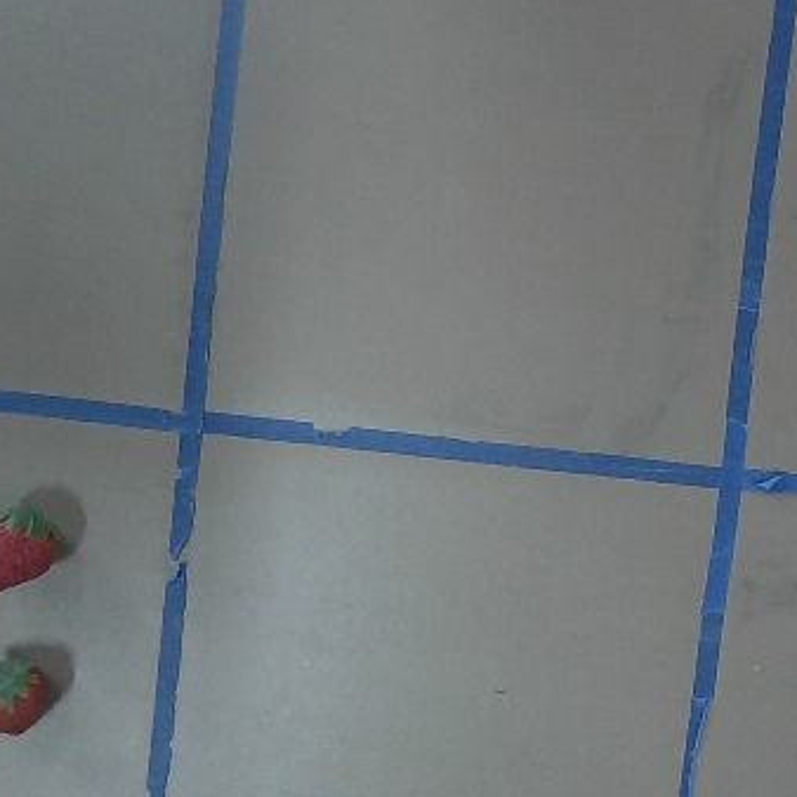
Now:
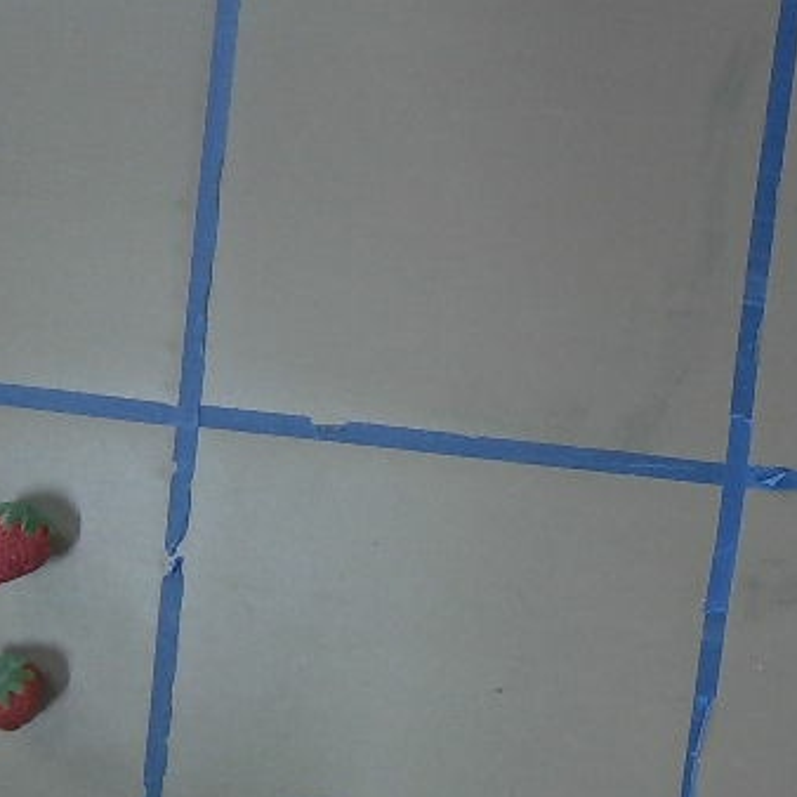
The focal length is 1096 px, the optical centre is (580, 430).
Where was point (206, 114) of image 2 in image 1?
[210, 125]
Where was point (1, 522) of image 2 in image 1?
[7, 527]
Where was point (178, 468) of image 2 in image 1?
[181, 473]
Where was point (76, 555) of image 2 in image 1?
[81, 560]
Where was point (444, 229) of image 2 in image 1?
[444, 238]
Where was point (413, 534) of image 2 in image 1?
[414, 537]
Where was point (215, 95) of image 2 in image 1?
[219, 106]
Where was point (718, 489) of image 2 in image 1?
[714, 492]
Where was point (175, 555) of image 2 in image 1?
[179, 560]
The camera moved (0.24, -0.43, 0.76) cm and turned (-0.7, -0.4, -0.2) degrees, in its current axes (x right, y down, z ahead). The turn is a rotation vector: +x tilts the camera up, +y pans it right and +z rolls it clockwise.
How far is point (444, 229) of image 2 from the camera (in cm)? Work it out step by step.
Match in image 1: (444, 238)
Lens distortion: small
Without the rotation = (444, 238) rotated by (0.7, 0.4, 0.2) degrees = (452, 224)
Shift in x = 452 - 444 = 8 px, too small to triangulate
Depth by eye ≈ 47.7 cm
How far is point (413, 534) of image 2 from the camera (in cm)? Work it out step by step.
Match in image 1: (414, 537)
Lens distortion: small
Without the rotation = (414, 537) rotated by (0.7, 0.4, 0.2) degrees = (422, 523)
Shift in y = 523 - 534 = -11 px
Pixels from centre = 523 - 430 = 93 px
Depth = (focal length · move down - pixels from centre · move ahead) / shift = (1096 · (-0.43) - 93 · 0.76) / (-11) = (-471.28 - 70.68) / (-11) = -541.96 / (-11) = 49.3 cm
